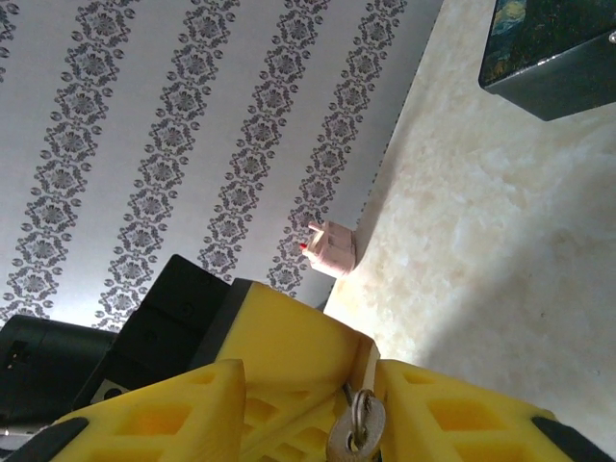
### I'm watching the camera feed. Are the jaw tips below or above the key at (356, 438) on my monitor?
Above

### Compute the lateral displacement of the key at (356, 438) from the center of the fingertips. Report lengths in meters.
Right: 0.009 metres

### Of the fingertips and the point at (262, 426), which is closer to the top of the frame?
The fingertips

